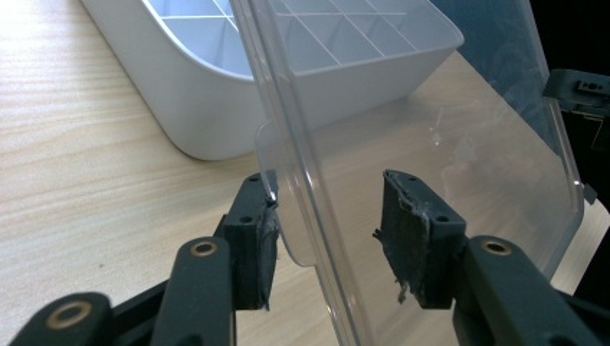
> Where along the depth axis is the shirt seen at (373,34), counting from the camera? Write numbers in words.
can't see any shirt
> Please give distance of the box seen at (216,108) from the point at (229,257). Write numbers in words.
one hundred eighteen millimetres
